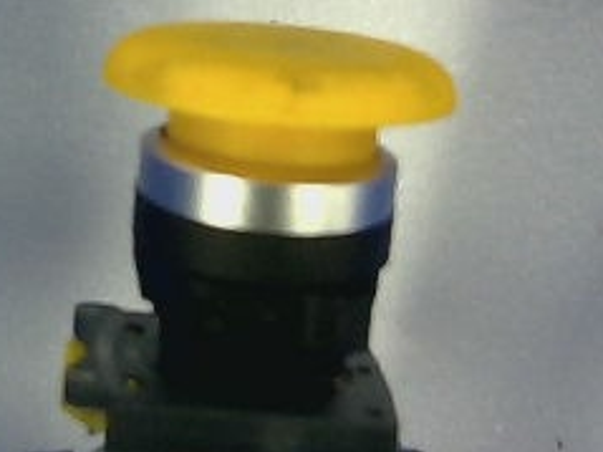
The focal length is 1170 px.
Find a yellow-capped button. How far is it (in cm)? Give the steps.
Position in the image: (271, 99)
Edge pixels: (124, 95), (451, 106)
Apparent size = √((451 - 124)² + (106 - 95)²) = 327 px
True size ≈ 3.9 cm
Depth = focal length · true size / apparent size = 1170 · 3.9 / 327 = 14.0 cm
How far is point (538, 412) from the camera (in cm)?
19.8
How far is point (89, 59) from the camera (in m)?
0.19
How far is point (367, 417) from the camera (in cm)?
13.3
